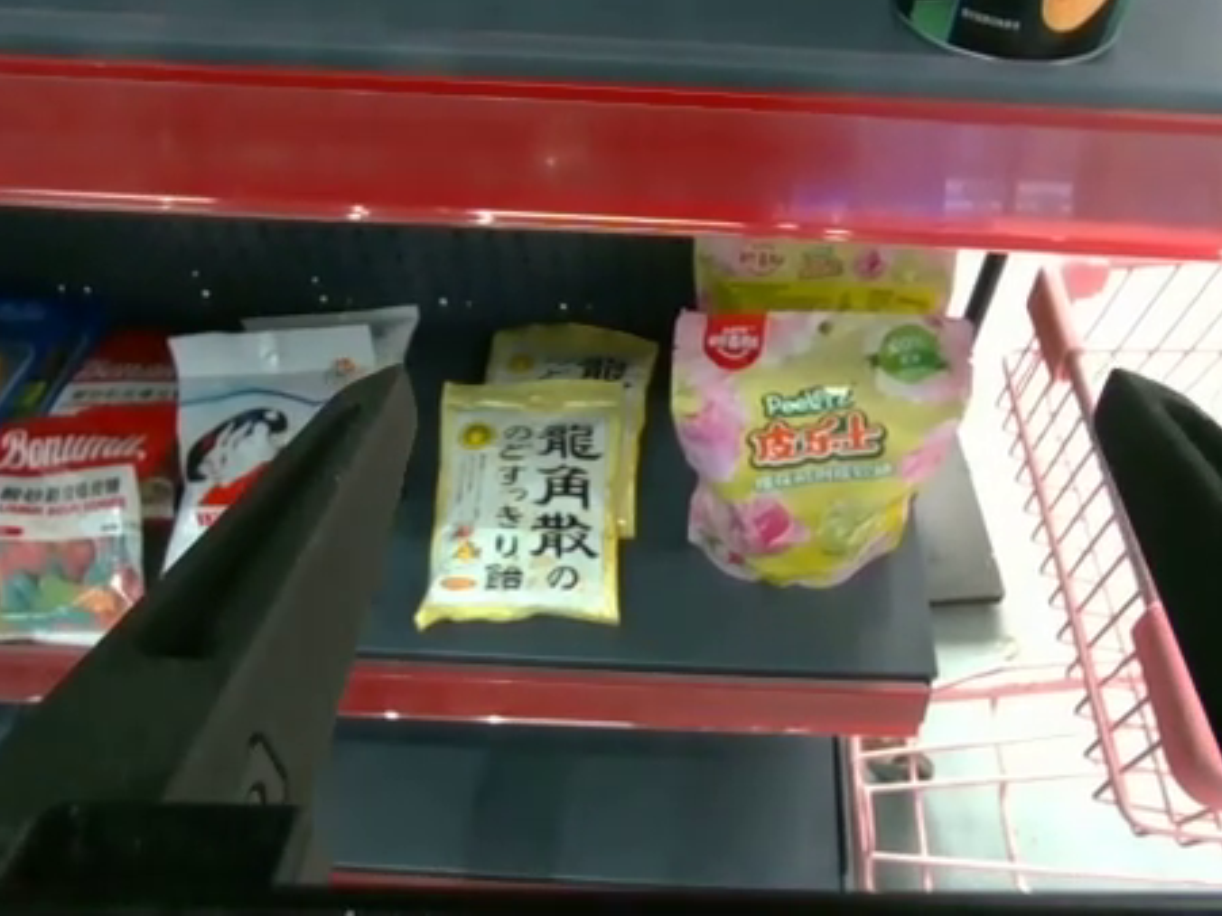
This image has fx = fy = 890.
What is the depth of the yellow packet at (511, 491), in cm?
62.4
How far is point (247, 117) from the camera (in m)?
0.24
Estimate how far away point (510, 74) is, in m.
0.24
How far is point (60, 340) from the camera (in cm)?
70.2
